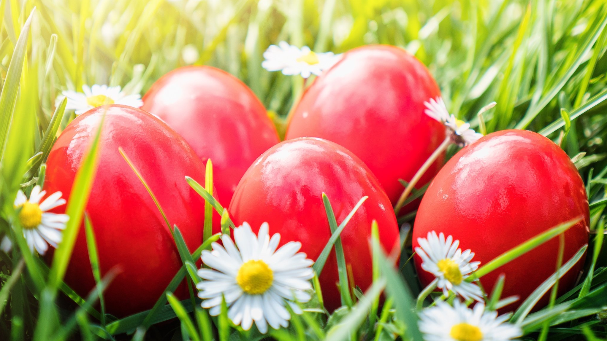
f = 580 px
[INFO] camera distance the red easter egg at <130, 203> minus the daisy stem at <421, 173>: -3 cm
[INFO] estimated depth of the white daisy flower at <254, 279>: 12 cm
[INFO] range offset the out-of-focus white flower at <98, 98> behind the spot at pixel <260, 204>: 4 cm
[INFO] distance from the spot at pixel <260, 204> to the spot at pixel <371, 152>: 5 cm
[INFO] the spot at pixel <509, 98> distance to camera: 20 cm
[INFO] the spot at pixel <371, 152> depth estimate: 18 cm
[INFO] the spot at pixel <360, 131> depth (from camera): 18 cm
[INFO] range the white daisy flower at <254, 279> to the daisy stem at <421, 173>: 6 cm
